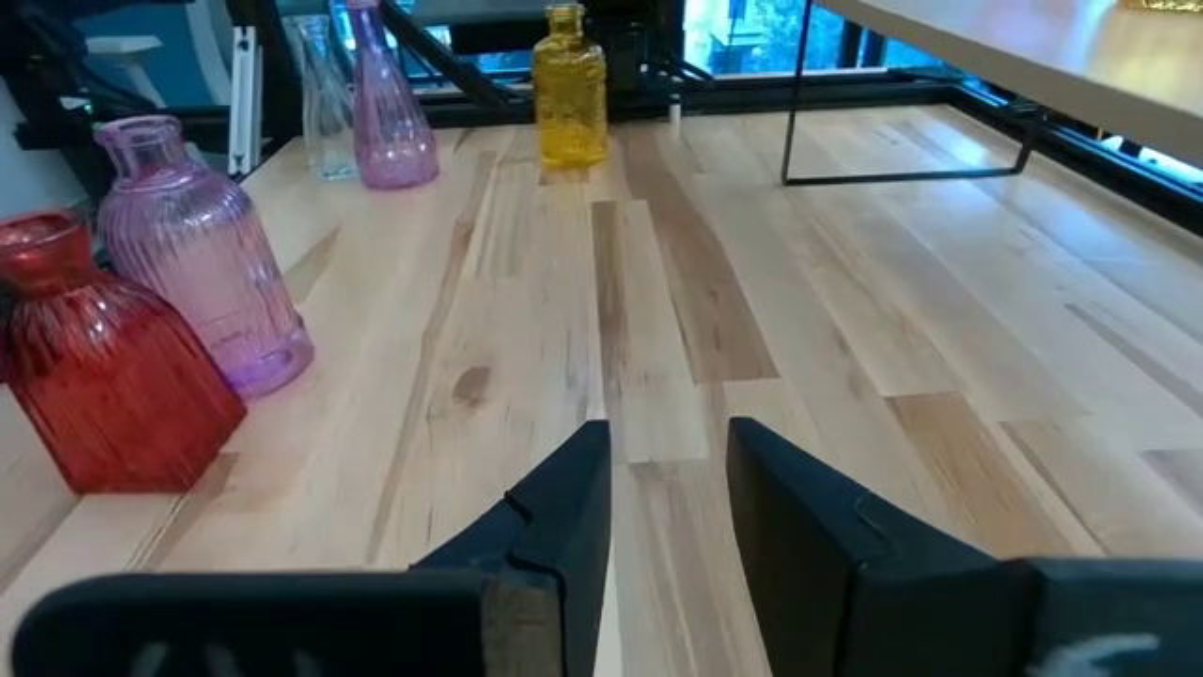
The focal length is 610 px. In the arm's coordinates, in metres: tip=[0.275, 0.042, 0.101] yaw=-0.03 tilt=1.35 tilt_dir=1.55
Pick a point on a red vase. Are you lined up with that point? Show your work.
Red vase: at (132, 405)
Spot straight below the gripper: below the picture
Error right in the picture: about -0.204 m
Error up in the picture: about 0.103 m
Picture right, in the arm's axes = (cos(yaw), sin(yaw)) = (cos(-0.03), sin(-0.03)) = (1.000, -0.030)
Picture up, in the arm's axes = (-sin(yaw), cos(yaw)) = (0.030, 1.000)
Move = error right * picture right + error up * picture up = -0.204 * (1.000, -0.030) + 0.103 * (0.030, 1.000) = (-0.201, 0.109) m
Goal = tip + move = (0.275, 0.042) + (-0.201, 0.109) = (0.074, 0.151) m
Length of the move = sqrt((-0.201)^2 + 0.109^2) = 0.229 m
Lined up (within 0.02 m)? 0.229 >= 0.02, so no
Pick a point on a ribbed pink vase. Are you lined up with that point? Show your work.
Ribbed pink vase: at (181, 228)
Spot straight below the gripper: below the picture
Error right in the picture: about -0.197 m
Error up in the picture: about 0.160 m
Picture right, in the arm's axes = (cos(yaw), sin(yaw)) = (cos(-0.03), sin(-0.03)) = (1.000, -0.030)
Picture up, in the arm's axes = (-sin(yaw), cos(yaw)) = (0.030, 1.000)
Move = error right * picture right + error up * picture up = -0.197 * (1.000, -0.030) + 0.160 * (0.030, 1.000) = (-0.192, 0.166) m
Goal = tip + move = (0.275, 0.042) + (-0.192, 0.166) = (0.083, 0.208) m
Length of the move = sqrt((-0.192)^2 + 0.166^2) = 0.254 m
Lined up (within 0.02 m)? 0.254 >= 0.02, so no
